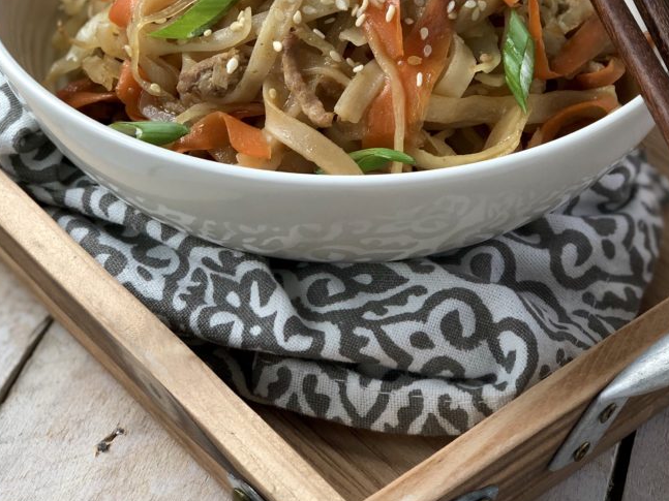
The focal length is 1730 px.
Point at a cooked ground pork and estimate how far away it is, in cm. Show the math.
Location: (302, 85)
Edges: (284, 39), (321, 126)
Size in the image = sqrt((321 - 284)**2 + (126 - 39)**2) = 95 px
Real size ~ 2.5 cm
Distance = focal length * real size / size in the image = 1730 * 2.5 / 95 = 45.5 cm
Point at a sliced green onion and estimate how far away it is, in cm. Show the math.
Location: (518, 58)
Edges: (515, 11), (522, 111)
Size in the image = sqrt((522 - 515)**2 + (111 - 11)**2) = 100 px
Real size ~ 2.7 cm
Distance = focal length * real size / size in the image = 1730 * 2.7 / 100 = 46.7 cm
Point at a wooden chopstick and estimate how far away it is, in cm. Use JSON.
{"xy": [605, 1], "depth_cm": 47.1}
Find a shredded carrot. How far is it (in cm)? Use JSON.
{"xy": [426, 54], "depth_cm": 47.2}
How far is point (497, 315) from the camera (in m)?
0.46
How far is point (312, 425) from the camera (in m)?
0.47
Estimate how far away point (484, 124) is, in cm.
48.3
